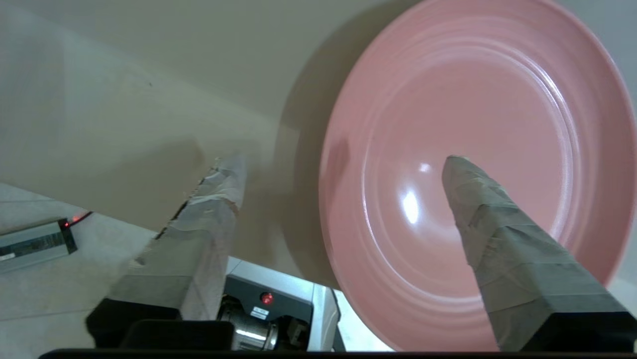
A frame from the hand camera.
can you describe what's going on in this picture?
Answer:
a gripper with two fingers wrapped in grey tape is held over a pale, smooth surface, with a pink plate on the right. past the edge of the surface you can see a light tiled floor and some equipment with a red part on it.
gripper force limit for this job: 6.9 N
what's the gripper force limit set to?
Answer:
6.9 N
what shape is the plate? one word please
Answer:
round
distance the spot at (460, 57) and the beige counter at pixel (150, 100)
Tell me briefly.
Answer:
About 165 mm apart.
